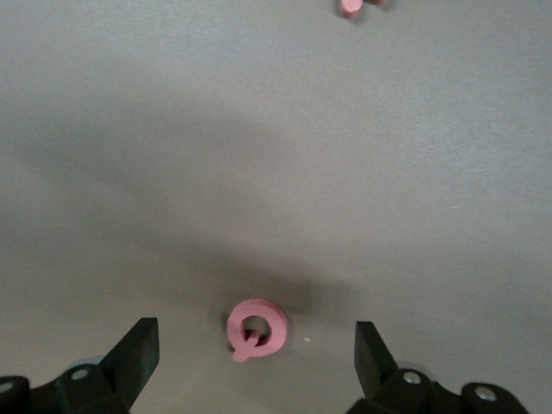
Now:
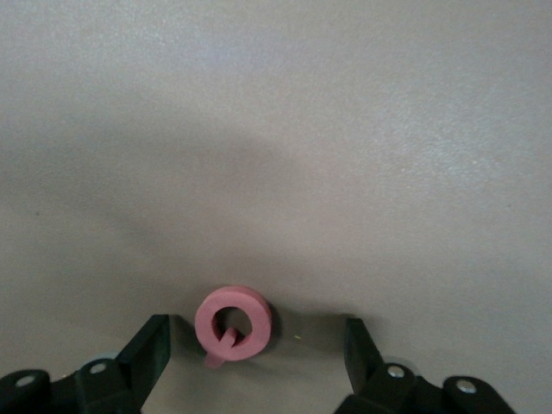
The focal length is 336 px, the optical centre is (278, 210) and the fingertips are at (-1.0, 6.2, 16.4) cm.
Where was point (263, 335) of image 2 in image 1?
[280, 337]
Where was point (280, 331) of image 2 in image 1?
[294, 333]
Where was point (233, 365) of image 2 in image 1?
[256, 359]
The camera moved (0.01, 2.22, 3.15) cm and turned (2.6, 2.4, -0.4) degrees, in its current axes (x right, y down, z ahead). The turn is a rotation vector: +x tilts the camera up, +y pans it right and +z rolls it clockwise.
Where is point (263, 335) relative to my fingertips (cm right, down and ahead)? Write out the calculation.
Match in image 1: (280, 337)
Lens distortion: small
Without the rotation = (280, 337) rotated by (-2.6, -2.4, 0.4) degrees = (265, 355)
Parallax in y = 355 - 335 = 20 px
Pixels from centre = 355 - 210 = 145 px
Depth = (focal length × move down - pixels from centre × move ahead) / parallax = (336 × 2.22 - 145 × 3.15) / 20 = (745.92 - 456.75) / 20 = 289.17 / 20 = 14.5 cm
Right of the camera = (x - centre x) × depth / focal length = (263 - 278) × 14.5 / 336 = -0.6 cm
Down from the camera = (y - centre y) × depth / focal length = (335 - 210) × 14.5 / 336 = 5.4 cm
Offset = (right, down, depth) - fingertips = (-0.6, 5.4, 14.5) - (-1.0, 6.2, 16.4) = (0.4, -0.8, -1.9) cm
Between the fingers? yes
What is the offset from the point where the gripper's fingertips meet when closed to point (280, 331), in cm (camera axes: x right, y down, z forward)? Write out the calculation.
Match in image 1: (294, 333)
Lens distortion: small
Without the rotation = (294, 333) rotated by (-2.6, -2.4, 0.4) degrees = (279, 351)
Parallax in y = 351 - 331 = 20 px
Pixels from centre = 351 - 210 = 141 px
Depth = (focal length × move down - pixels from centre × move ahead) / parallax = (336 × 2.22 - 141 × 3.15) / 20 = (745.92 - 444.15) / 20 = 301.77 / 20 = 15.1 cm
Right of the camera = (x - centre x) × depth / focal length = (280 - 278) × 15.1 / 336 = 0.1 cm
Down from the camera = (y - centre y) × depth / focal length = (331 - 210) × 15.1 / 336 = 5.4 cm
Offset = (right, down, depth) - fingertips = (0.1, 5.4, 15.1) - (-1.0, 6.2, 16.4) = (1.1, -0.8, -1.3) cm
Between the fingers? yes
